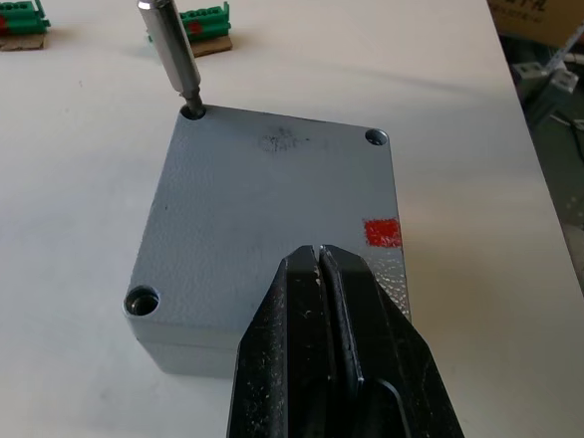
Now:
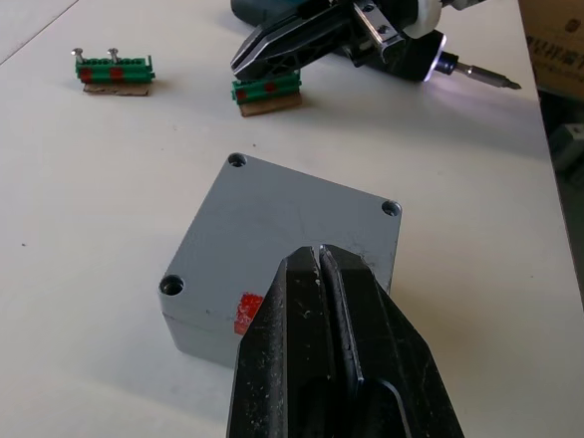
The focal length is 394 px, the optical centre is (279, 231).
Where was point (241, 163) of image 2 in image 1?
moved
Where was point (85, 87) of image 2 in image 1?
out of view
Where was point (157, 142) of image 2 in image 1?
[61, 103]
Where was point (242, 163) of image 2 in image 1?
moved
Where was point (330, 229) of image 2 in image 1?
[270, 175]
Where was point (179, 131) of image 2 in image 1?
[88, 88]
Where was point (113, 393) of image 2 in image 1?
[22, 418]
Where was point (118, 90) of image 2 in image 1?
[3, 44]
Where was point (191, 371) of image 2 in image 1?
[124, 374]
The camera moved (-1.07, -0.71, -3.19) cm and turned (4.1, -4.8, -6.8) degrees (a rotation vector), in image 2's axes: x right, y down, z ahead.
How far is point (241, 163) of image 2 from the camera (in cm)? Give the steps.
Match in image 1: it moved, so can't triangulate
Depth ≈ 16.6 cm
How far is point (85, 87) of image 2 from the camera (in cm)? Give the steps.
Match in image 1: out of view, so can't triangulate
Depth ≈ 25.2 cm
